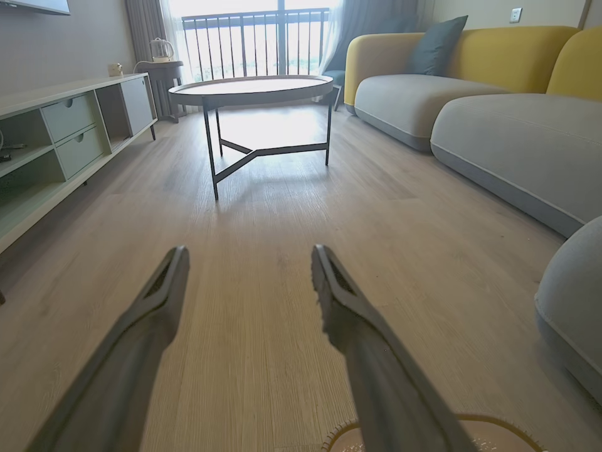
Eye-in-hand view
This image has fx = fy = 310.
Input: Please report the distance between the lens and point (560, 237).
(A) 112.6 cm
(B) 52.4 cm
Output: A
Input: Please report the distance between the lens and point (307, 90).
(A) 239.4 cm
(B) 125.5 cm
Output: B
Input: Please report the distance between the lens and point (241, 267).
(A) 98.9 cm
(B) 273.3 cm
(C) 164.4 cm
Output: A
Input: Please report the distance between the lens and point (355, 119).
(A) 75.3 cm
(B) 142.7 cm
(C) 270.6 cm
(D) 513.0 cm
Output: C
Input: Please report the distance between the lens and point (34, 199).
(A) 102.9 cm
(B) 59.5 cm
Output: A
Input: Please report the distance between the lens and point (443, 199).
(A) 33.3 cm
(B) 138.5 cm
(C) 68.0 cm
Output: B
